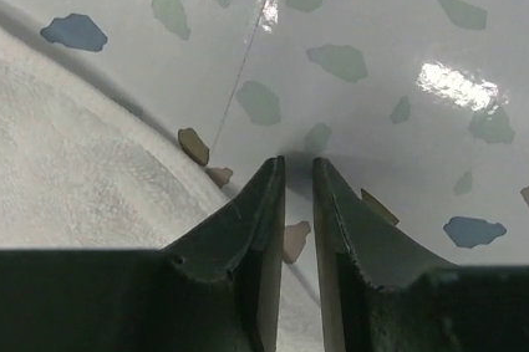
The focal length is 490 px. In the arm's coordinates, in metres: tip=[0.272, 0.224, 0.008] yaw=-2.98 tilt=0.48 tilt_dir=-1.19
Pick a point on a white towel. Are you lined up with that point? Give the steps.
White towel: pixel (16, 157)
Spot straight below the gripper: (298, 167)
Gap right in the picture ≈ -0.095 m
Gap up in the picture ≈ -0.003 m
Picture right, in the arm's axes = (cos(yaw), sin(yaw)) = (cos(-2.98), sin(-2.98)) = (-0.987, -0.161)
Picture up, in the arm's axes = (-sin(yaw), cos(yaw)) = (0.161, -0.987)
Move = gap right × picture right + gap up × picture up = -0.095 × (-0.987, -0.161) + (-0.003) × (0.161, -0.987) = (0.093, 0.018) m
Target = tip + move = (0.272, 0.224) + (0.093, 0.018) = (0.365, 0.242) m
Distance to move = √(0.093² + 0.018²) = 0.095 m
Lined up (within 0.02 m)? 0.095 ≥ 0.02, so no
